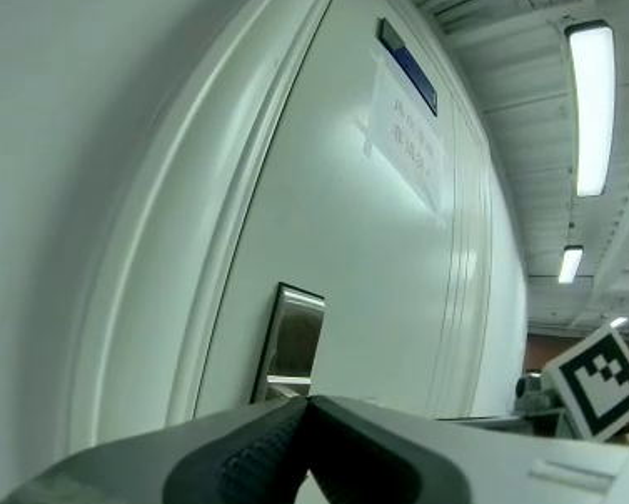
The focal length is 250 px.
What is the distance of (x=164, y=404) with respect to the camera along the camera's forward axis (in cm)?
17.6

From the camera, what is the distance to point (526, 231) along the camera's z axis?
2040mm

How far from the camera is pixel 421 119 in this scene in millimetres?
563

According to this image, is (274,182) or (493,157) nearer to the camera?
(274,182)

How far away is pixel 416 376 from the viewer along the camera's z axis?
0.488 m

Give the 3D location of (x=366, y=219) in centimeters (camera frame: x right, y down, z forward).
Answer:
(8.0, -5.1, 38.7)

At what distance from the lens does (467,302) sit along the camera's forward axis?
716mm

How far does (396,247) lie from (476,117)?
935mm

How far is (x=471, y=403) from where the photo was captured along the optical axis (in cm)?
76.1

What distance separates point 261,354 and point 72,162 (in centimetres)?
25.2

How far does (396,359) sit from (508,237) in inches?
56.00

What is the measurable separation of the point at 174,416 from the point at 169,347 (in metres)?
0.069

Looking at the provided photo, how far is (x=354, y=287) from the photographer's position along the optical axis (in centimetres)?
36.1

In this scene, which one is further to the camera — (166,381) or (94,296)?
(166,381)

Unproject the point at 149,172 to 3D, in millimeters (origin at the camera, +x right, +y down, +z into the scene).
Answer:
(-125, -63, 167)

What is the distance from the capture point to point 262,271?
0.264 m

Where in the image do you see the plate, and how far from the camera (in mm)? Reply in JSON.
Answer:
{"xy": [294, 342], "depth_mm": 274}

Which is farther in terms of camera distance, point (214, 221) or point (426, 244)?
point (426, 244)
